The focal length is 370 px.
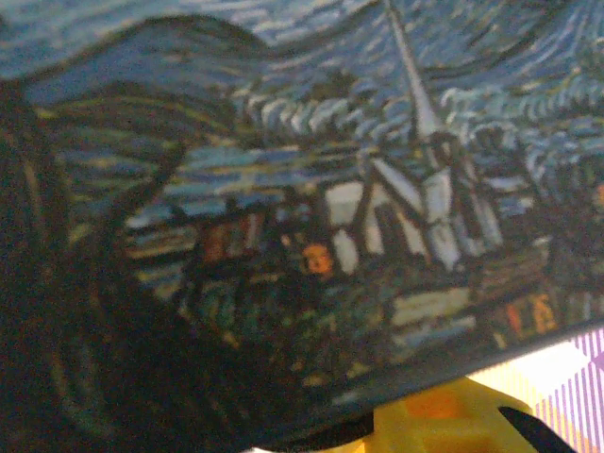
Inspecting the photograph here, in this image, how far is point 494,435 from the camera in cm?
5.8

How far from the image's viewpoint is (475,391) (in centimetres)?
6.9

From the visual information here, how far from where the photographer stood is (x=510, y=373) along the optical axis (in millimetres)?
611

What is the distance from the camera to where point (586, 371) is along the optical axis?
0.55 meters

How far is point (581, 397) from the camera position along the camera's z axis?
1.804ft
